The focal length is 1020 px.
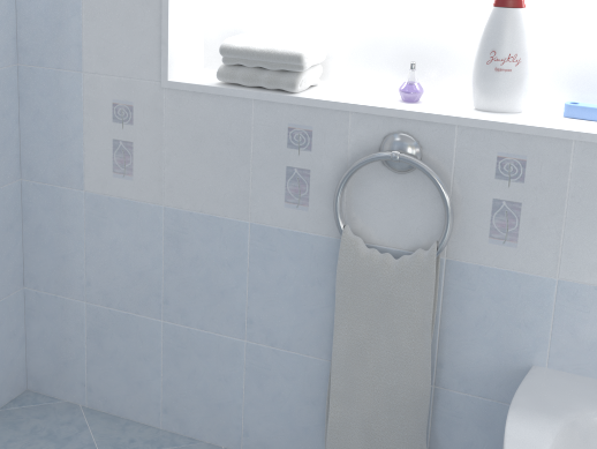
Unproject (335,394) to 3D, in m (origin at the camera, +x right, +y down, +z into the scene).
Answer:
(0.09, 0.42, 2.57)

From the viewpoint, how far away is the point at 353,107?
242 cm

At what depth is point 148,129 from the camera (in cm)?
266

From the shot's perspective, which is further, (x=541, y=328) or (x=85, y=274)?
(x=85, y=274)

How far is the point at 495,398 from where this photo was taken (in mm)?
2501

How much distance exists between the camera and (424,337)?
245 cm

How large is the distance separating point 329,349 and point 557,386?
573 mm

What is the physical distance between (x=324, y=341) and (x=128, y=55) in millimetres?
890

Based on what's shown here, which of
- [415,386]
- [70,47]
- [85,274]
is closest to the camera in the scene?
[415,386]

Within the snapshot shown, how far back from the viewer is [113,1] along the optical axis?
2.59 m

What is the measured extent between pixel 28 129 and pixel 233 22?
2.15ft

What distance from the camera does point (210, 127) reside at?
8.48 ft

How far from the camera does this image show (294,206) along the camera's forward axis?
2.56 meters

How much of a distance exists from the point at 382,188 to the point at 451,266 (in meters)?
0.24

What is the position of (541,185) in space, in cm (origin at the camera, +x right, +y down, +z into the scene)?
(53, -9, 231)

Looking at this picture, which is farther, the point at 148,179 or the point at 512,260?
the point at 148,179

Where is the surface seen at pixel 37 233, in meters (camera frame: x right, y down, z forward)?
(-0.75, 0.03, 2.90)

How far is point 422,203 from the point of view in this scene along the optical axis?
2.43m

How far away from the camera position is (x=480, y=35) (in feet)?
8.06

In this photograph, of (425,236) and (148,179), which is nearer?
(425,236)

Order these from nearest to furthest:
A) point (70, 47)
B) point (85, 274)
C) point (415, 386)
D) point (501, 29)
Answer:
1. point (501, 29)
2. point (415, 386)
3. point (70, 47)
4. point (85, 274)

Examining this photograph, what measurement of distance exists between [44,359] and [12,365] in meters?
0.10

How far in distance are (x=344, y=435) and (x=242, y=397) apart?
34 cm
